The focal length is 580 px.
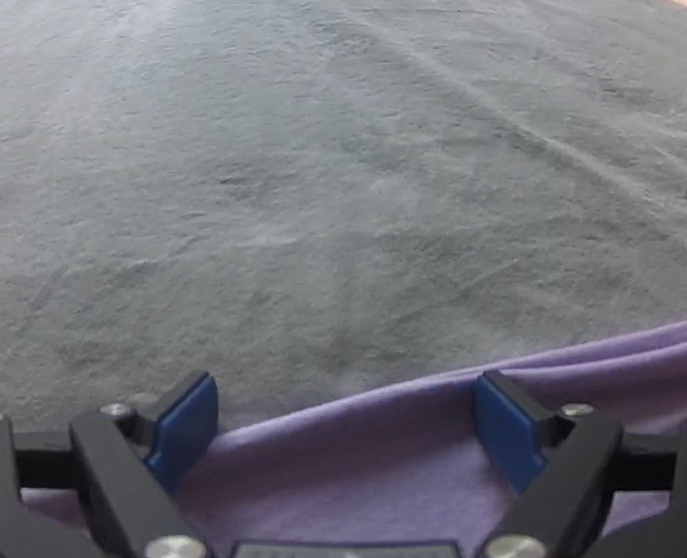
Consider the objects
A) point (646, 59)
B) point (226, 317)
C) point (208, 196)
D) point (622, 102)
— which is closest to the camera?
point (226, 317)

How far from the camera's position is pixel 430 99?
290 millimetres

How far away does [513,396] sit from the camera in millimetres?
130

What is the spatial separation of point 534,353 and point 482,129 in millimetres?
133

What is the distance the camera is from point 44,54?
0.339 metres

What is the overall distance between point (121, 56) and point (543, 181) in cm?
26.3

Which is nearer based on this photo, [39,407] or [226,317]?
[39,407]

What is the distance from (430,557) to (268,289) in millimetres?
144

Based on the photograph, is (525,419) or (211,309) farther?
(211,309)

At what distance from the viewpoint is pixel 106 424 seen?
0.092m

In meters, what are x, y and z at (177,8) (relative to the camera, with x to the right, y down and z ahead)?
(-0.124, -0.200, 0.389)

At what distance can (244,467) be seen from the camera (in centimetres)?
14.3

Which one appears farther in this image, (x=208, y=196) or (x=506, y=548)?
(x=208, y=196)

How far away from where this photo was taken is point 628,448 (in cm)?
9.2

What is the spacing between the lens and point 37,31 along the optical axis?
1.225 feet

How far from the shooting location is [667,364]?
15.8cm

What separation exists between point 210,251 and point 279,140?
77 millimetres

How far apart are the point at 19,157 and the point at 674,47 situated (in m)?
0.449

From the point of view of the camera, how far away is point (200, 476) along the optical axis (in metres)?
0.141

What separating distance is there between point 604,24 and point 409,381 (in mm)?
377

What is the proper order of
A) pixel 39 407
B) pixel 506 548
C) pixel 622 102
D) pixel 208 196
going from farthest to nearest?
pixel 622 102
pixel 208 196
pixel 39 407
pixel 506 548

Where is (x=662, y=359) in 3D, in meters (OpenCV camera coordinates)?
(0.097, 0.026, 0.159)

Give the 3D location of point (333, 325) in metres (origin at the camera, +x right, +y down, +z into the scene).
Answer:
(-0.003, 0.015, 0.187)
